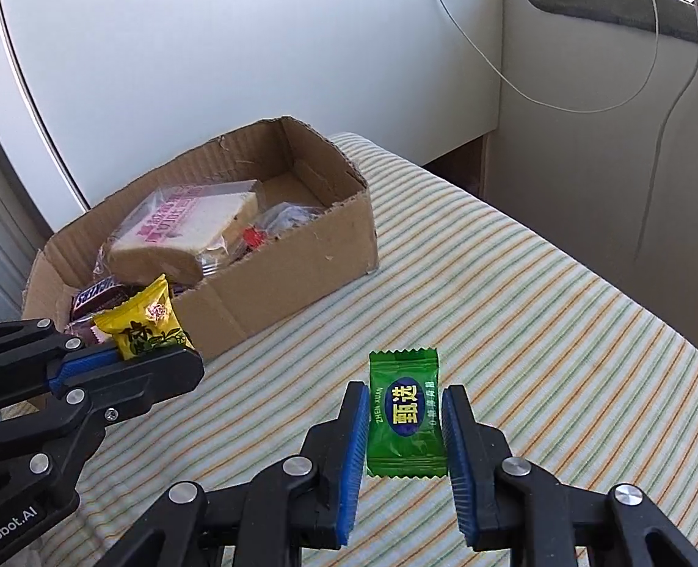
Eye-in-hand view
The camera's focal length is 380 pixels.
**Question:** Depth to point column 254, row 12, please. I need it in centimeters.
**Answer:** About 28.4 centimeters from the camera.

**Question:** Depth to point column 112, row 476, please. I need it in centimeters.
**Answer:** About 17.4 centimeters from the camera.

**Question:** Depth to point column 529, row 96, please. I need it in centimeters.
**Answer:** About 49.9 centimeters from the camera.

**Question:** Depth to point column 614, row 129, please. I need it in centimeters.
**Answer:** About 39.9 centimeters from the camera.

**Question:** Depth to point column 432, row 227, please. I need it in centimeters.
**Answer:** About 26.2 centimeters from the camera.

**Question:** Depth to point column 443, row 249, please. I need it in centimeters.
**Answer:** About 24.7 centimeters from the camera.

